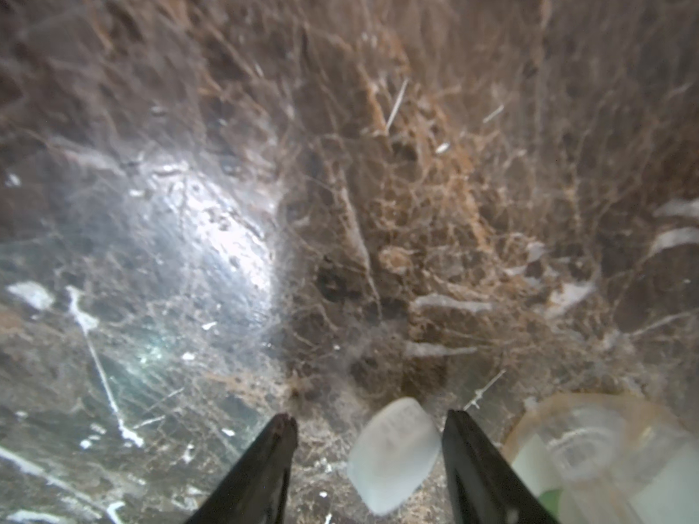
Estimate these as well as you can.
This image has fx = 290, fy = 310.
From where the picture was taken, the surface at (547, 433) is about 9.2 cm away.
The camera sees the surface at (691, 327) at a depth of 8.6 cm.
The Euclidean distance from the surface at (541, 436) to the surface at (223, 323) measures 10.7 cm.
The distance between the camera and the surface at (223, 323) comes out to 8.8 cm.
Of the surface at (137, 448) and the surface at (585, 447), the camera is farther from the surface at (137, 448).
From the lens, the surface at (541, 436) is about 9.3 cm away.
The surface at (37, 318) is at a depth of 8.8 cm.
